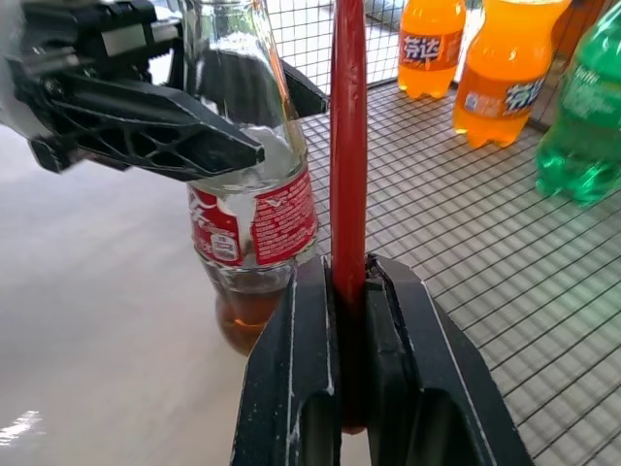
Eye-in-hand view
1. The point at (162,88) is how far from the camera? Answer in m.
0.122 m.
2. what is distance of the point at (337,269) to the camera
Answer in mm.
74 mm.
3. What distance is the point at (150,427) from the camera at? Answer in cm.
17.7 cm.
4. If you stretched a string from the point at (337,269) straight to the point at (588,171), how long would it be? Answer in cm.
27.5 cm.
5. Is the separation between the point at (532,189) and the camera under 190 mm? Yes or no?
No.
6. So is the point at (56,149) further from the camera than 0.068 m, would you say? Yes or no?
Yes.
